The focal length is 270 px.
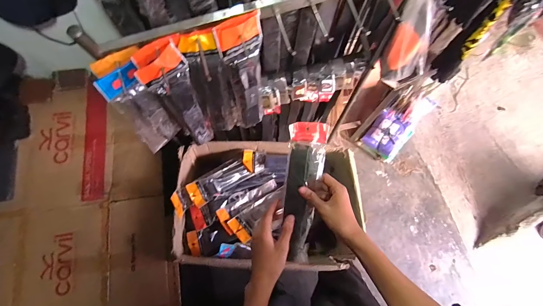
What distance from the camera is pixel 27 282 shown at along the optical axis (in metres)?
0.765

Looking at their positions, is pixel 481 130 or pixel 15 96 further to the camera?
pixel 481 130

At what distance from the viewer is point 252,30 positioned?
479 millimetres

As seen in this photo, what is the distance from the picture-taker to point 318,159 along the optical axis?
1.738ft

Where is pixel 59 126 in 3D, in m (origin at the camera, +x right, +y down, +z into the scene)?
(-0.731, -0.091, 0.931)

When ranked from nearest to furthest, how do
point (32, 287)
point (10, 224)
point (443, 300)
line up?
1. point (32, 287)
2. point (10, 224)
3. point (443, 300)

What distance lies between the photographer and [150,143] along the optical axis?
0.625 m

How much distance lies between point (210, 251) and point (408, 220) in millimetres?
1178

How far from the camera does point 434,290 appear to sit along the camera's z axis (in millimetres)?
1400

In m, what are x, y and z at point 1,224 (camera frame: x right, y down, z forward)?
(-0.829, 0.219, 0.831)

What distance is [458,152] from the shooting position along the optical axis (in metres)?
1.754

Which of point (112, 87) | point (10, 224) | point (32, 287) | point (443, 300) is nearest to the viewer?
point (112, 87)

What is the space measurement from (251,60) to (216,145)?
0.404 metres

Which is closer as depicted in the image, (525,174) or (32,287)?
(32,287)

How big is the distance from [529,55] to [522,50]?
0.059 m

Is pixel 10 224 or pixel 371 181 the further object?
pixel 371 181

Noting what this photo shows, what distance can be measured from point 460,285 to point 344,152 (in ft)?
3.751

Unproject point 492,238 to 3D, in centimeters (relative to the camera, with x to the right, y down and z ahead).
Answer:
(121.6, 46.7, 148.5)

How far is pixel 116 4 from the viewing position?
0.472 metres

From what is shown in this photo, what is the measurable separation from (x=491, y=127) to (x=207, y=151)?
1947 mm

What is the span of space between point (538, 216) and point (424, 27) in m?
1.613

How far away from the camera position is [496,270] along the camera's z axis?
4.787 ft

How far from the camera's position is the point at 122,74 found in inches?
17.94
